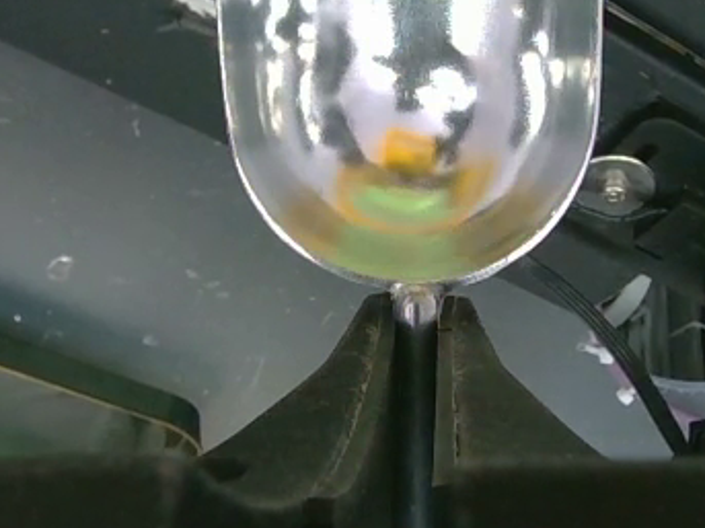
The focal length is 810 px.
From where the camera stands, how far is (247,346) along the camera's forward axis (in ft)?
1.431

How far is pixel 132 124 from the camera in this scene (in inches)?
12.53

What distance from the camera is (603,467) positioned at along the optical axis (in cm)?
3.3

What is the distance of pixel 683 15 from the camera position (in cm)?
23.4

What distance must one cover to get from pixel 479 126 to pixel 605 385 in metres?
0.295

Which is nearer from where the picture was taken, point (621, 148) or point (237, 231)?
point (621, 148)

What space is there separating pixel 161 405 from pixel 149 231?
0.152 meters

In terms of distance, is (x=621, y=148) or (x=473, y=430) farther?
(x=621, y=148)

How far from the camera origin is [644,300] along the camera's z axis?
339 mm

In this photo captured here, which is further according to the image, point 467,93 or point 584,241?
point 584,241

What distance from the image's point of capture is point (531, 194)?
0.133m

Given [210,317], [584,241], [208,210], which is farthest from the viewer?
[210,317]

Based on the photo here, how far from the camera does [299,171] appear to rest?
133 millimetres

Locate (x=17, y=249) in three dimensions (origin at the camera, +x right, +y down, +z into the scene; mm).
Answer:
(-159, -8, 408)

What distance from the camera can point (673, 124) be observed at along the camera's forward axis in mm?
259

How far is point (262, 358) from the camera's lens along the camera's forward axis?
1.454 feet

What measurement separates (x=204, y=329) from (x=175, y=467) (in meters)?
0.402

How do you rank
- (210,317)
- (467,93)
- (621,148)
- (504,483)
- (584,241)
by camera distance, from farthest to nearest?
(210,317)
(584,241)
(621,148)
(467,93)
(504,483)

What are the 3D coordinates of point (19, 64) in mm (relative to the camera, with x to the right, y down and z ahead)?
(-121, -73, 306)

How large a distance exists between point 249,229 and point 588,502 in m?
0.329

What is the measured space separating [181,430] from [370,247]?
389 mm

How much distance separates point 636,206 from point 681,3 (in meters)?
0.085

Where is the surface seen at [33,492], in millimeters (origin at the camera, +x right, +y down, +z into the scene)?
(-13, 9, 35)
